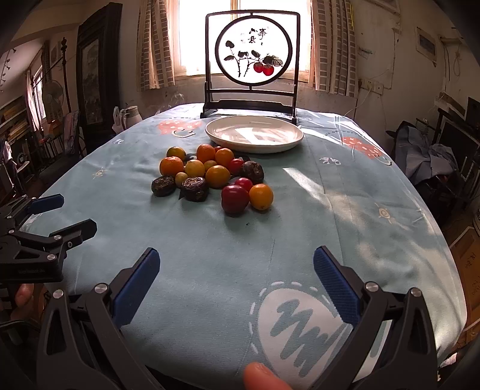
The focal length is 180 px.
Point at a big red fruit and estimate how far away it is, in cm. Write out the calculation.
Pixel: (235, 198)
Edge pixels: (235, 185), (235, 214)
Size in pixels = 214 − 185 = 29 px
Physical size ≈ 3.9 cm
Depth = focal length × physical size ÷ size in pixels = 180 × 3.9 ÷ 29 = 24.2 cm
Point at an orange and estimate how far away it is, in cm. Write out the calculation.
Pixel: (260, 194)
Edge pixels: (259, 183), (263, 209)
Size in pixels = √((263 − 259)² + (209 − 183)²) = 26 px
Physical size ≈ 3.6 cm
Depth = focal length × physical size ÷ size in pixels = 180 × 3.6 ÷ 26 = 24.9 cm
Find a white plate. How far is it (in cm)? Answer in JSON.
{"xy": [242, 133], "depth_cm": 49.4}
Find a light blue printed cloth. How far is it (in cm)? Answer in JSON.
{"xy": [237, 294], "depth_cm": 15.6}
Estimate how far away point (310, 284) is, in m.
0.159
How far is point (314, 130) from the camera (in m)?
0.532
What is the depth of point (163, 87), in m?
1.153
